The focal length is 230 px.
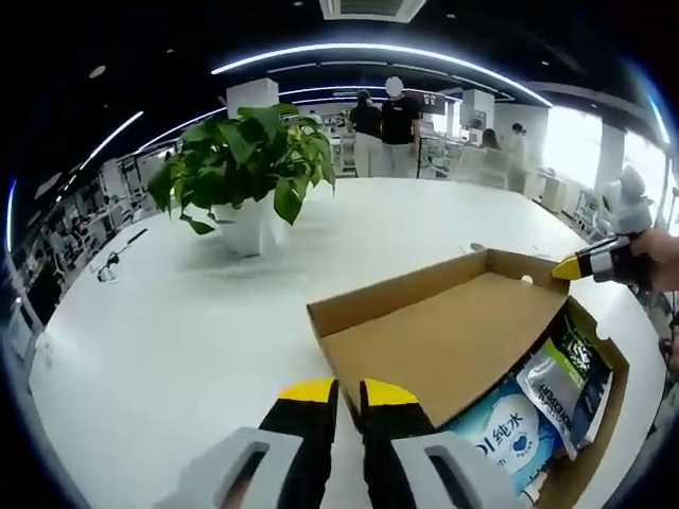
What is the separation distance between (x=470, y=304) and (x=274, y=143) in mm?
360

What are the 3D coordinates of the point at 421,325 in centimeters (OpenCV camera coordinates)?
(7.4, 5.1, 21.9)

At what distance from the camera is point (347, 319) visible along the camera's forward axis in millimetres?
228

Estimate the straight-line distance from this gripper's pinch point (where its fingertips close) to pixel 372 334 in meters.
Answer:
0.095

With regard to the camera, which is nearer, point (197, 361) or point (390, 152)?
point (197, 361)

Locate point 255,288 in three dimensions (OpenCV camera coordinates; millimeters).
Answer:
(-159, 22, 352)

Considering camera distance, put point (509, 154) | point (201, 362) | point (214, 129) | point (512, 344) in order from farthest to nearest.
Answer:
point (509, 154), point (214, 129), point (201, 362), point (512, 344)

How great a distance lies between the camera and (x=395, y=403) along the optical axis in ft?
0.264

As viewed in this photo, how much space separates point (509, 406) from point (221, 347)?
341 mm

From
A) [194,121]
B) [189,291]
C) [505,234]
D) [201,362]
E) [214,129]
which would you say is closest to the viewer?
[201,362]

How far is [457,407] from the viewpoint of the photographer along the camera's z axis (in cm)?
11.6

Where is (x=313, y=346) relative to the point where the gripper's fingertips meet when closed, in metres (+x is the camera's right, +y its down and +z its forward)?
(-0.042, 0.037, 0.141)

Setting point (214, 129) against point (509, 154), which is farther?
point (509, 154)

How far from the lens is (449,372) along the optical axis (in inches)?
5.98

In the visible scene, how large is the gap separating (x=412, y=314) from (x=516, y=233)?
0.507 m

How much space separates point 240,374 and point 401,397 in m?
0.221

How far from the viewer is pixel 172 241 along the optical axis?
52.6 cm

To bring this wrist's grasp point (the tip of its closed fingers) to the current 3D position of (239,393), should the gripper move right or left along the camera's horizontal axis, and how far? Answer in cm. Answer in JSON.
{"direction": "left", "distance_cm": 12.5}

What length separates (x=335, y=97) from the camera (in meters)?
4.416

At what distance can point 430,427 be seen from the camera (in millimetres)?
62

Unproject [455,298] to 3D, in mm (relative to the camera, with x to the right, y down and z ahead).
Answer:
(131, 28, 254)

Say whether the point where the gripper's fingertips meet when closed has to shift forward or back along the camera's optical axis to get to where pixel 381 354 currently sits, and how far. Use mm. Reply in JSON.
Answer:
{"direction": "forward", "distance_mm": 62}

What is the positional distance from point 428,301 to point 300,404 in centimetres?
21.6

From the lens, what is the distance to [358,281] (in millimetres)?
359

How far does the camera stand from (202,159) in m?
0.261

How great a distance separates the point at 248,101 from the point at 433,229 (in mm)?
5458

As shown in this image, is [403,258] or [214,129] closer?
[214,129]
